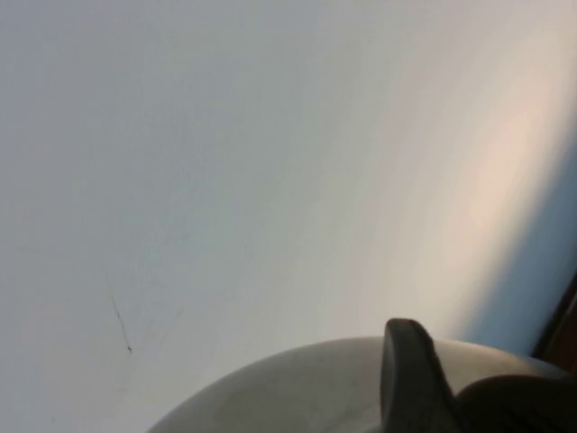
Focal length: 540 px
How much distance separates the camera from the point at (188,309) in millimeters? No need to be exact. 523
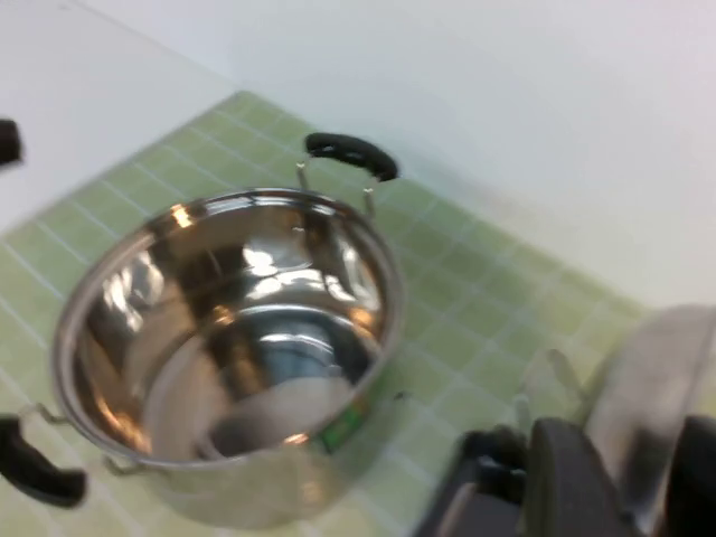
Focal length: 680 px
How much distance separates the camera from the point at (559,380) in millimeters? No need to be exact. 529
